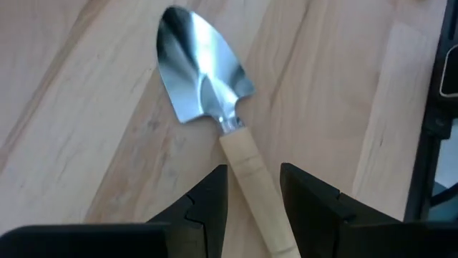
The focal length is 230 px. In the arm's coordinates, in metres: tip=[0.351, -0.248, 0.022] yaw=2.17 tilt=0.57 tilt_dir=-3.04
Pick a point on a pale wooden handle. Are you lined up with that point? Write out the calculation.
Pale wooden handle: at (250, 172)
Going straight down, the gripper lands at: (240, 170)
Error right in the image ≈ 0.006 m
Error up in the image ≈ 0.000 m
Image right, in the arm's axes = (cos(yaw), sin(yaw)) = (cos(2.17), sin(2.17)) = (-0.564, 0.826)
Image up, in the arm's axes = (-sin(yaw), cos(yaw)) = (-0.826, -0.564)
Move = error right · image right + error up · image up = 0.006 · (-0.564, 0.826) + 0.000 · (-0.826, -0.564) = (-0.003, 0.005) m
New position = tip + move = (0.351, -0.248) + (-0.003, 0.005) = (0.348, -0.243) m
Distance to move = √((-0.003)² + 0.005²) = 0.006 m
Lined up (within 0.02 m)? 0.006 < 0.02, so yes
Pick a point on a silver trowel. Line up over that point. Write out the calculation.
Silver trowel: at (202, 75)
Going straight down, the gripper lands at: (240, 170)
Error right in the image ≈ -0.021 m
Error up in the image ≈ 0.054 m
Image right, in the arm's axes = (cos(yaw), sin(yaw)) = (cos(2.17), sin(2.17)) = (-0.564, 0.826)
Image up, in the arm's axes = (-sin(yaw), cos(yaw)) = (-0.826, -0.564)
Move = error right · image right + error up · image up = -0.021 · (-0.564, 0.826) + 0.054 · (-0.826, -0.564) = (-0.033, -0.048) m
New position = tip + move = (0.351, -0.248) + (-0.033, -0.048) = (0.318, -0.296) m
Distance to move = √((-0.033)² + (-0.048)²) = 0.058 m
Lined up before moving (within 0.02 m)? 0.058 ≥ 0.02, so no
